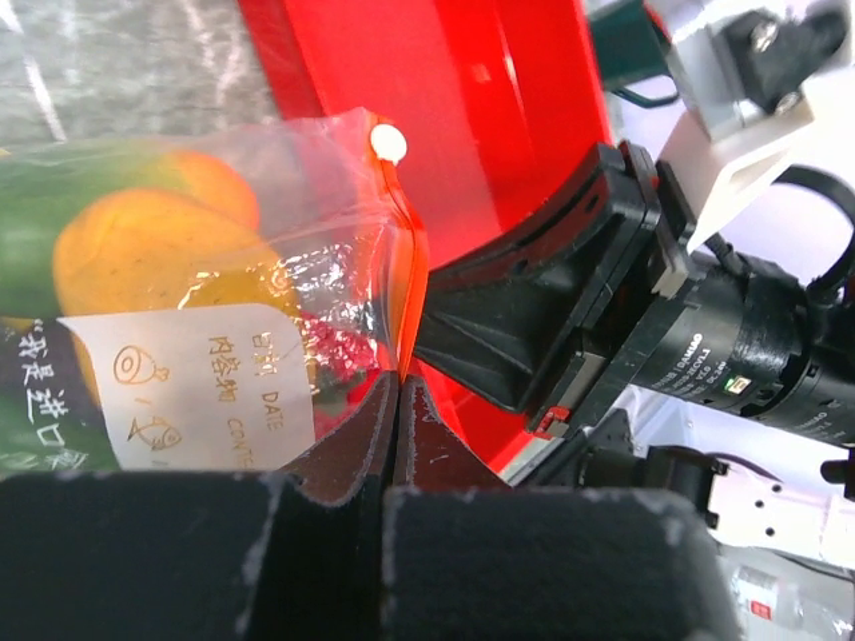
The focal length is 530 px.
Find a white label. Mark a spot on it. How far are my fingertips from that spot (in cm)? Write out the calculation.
Where the fingertips would meet: pixel (404, 386), depth ~ 14.9 cm
White label: pixel (187, 381), depth ~ 14.7 cm
Ahead = object depth - fingertip depth = 14.7 - 14.9 = -0.2 cm
Right of the fingertips ~ -6.1 cm
Down from the fingertips ~ -0.1 cm
Distance = sqrt(ahead**2 + right**2 + down**2) = sqrt((-0.2)**2 + (-6.1)**2 + (-0.1)**2) = 6.1 cm
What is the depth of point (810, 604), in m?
0.70
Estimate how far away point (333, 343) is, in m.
0.16
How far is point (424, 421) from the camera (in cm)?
10.6
